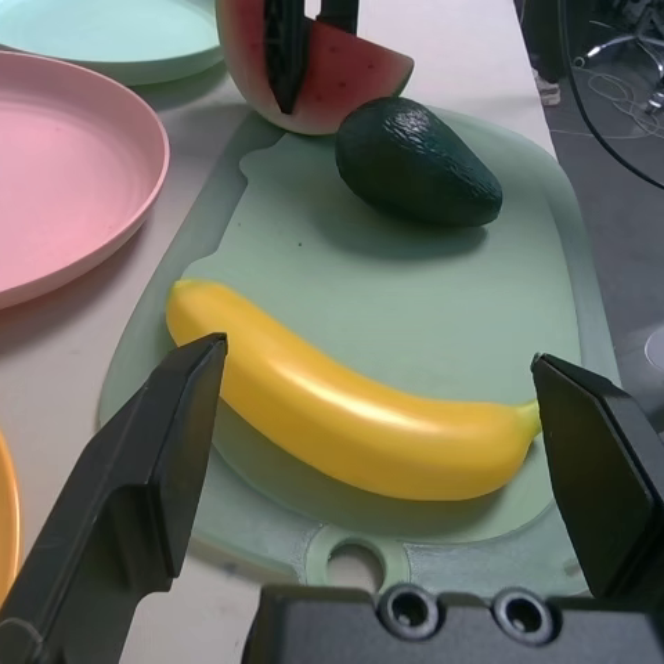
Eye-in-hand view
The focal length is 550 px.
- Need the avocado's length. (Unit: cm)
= 8.9
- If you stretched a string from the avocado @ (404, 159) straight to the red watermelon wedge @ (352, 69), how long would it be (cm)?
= 7.1
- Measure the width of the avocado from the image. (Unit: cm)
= 5.3
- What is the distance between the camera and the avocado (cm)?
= 26.9
